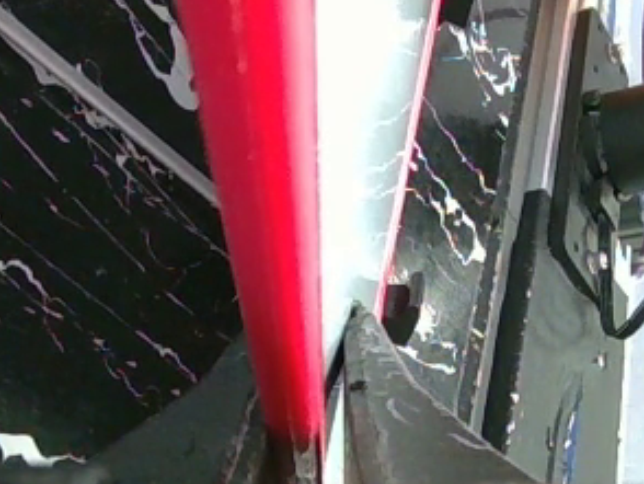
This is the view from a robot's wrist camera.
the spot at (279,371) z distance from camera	86 millimetres
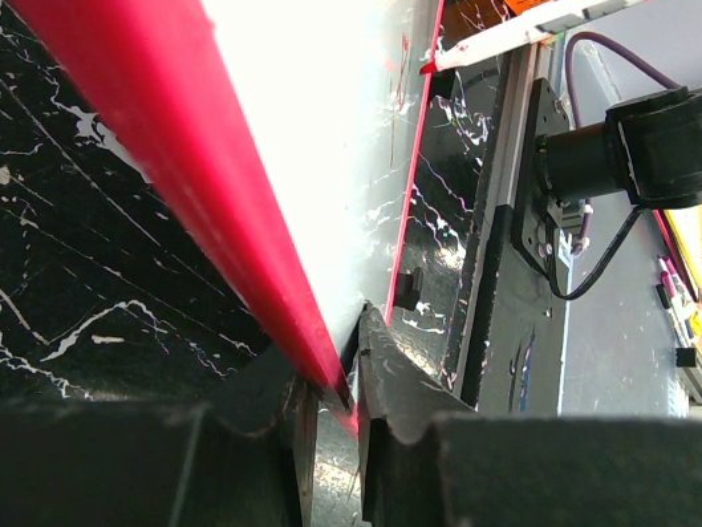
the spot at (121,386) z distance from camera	184 millimetres
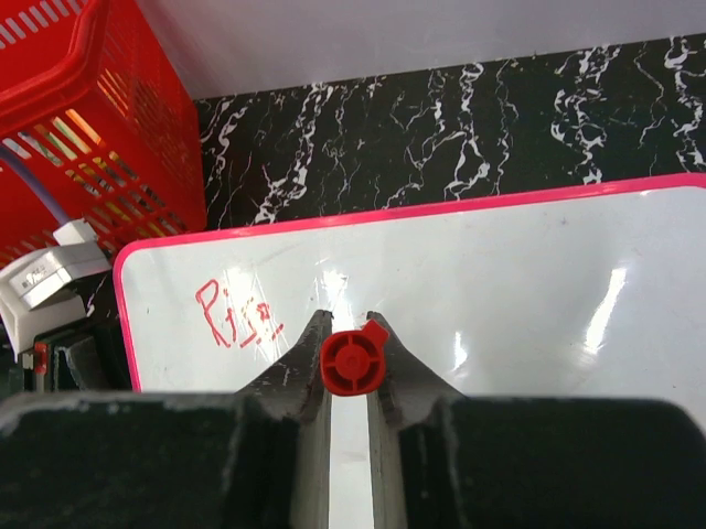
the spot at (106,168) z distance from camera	421 millimetres
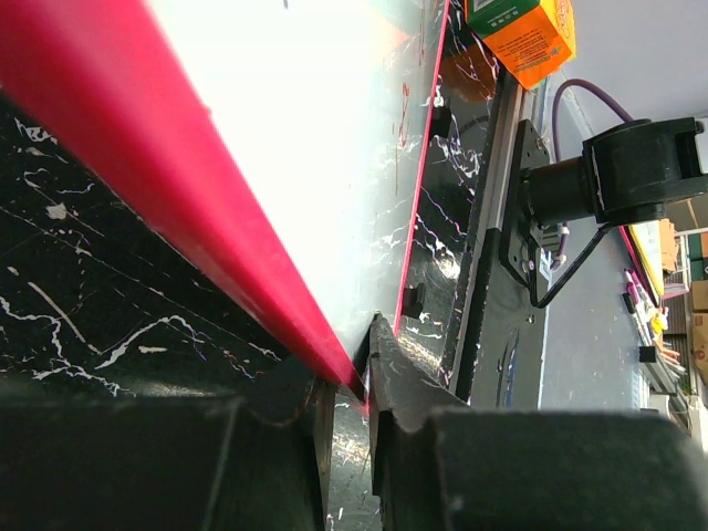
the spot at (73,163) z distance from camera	168 millimetres
